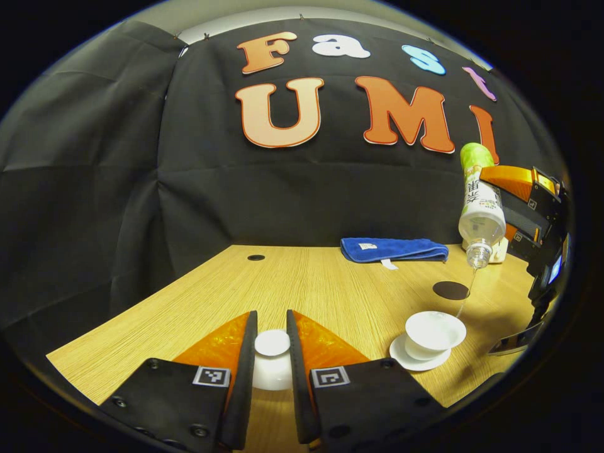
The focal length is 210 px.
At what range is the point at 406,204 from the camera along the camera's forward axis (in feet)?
2.140

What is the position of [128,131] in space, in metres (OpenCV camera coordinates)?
(-0.550, -0.369, 0.402)

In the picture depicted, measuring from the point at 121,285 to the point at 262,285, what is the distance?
471 millimetres

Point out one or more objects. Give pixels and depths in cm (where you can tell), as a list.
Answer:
- dark round coaster (450, 290)
- pale wood-grain counter (307, 283): 44.1 cm
- white teacup lid (272, 362): 8.5 cm
- folded blue towel (394, 250): 59.8 cm

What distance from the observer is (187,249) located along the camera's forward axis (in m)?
0.707

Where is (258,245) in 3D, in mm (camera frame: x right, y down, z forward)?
(-167, 85, 768)

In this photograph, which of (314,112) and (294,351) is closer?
(294,351)

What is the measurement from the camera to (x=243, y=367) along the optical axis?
70mm

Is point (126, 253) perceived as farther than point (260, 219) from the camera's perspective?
No

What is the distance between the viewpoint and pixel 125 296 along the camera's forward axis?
41.8 cm

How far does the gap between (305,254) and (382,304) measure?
0.375m

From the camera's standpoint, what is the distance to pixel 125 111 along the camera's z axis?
36.1cm

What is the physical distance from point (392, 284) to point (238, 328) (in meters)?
0.398

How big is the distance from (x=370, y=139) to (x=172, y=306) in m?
0.757

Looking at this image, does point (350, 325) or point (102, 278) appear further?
point (102, 278)

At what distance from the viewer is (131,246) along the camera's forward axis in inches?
18.66

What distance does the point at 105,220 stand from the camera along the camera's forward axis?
37.3 cm

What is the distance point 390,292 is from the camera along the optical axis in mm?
378
